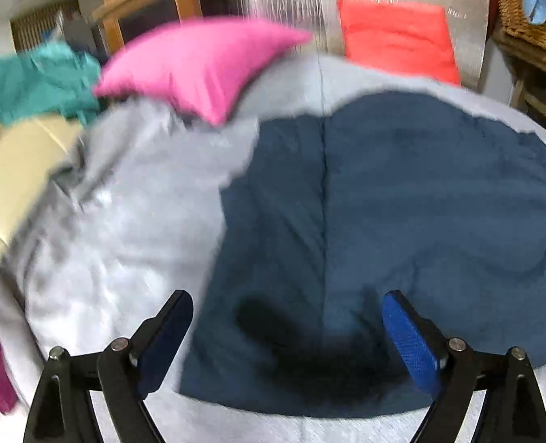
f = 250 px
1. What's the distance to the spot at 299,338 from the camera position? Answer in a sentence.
The camera sees the spot at 299,338 at a depth of 16 centimeters.
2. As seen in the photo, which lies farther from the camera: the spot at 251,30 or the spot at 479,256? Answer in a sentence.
Ranking the spot at 251,30 and the spot at 479,256 by depth, the farther comes out as the spot at 251,30.
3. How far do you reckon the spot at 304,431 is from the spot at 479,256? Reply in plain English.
Straight-line distance, the spot at 304,431 to the spot at 479,256: 21 centimeters.
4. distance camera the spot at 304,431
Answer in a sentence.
The camera depth at the spot at 304,431 is 13 centimeters.
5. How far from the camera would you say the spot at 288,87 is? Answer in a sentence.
The distance between the camera and the spot at 288,87 comes out to 47 centimeters.
